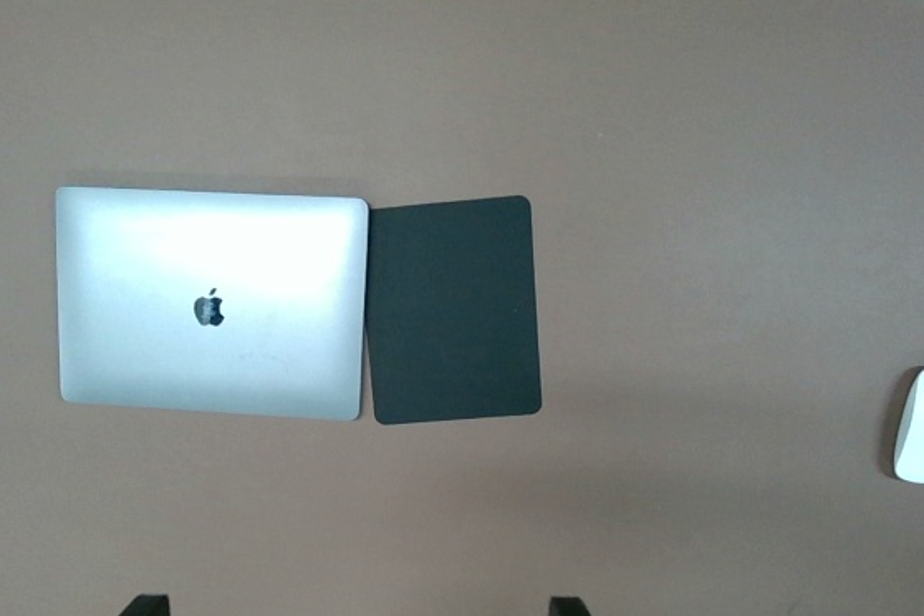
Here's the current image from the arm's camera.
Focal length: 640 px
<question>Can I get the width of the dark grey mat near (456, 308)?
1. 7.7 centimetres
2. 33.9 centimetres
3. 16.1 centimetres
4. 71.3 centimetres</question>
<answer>3. 16.1 centimetres</answer>
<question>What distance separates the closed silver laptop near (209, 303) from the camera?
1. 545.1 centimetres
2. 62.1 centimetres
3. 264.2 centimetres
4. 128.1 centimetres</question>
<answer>2. 62.1 centimetres</answer>
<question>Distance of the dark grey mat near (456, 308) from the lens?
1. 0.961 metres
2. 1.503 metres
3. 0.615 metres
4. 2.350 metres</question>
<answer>3. 0.615 metres</answer>
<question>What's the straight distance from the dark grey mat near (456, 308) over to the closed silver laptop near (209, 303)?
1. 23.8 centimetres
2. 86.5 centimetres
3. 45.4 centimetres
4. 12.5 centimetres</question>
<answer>1. 23.8 centimetres</answer>
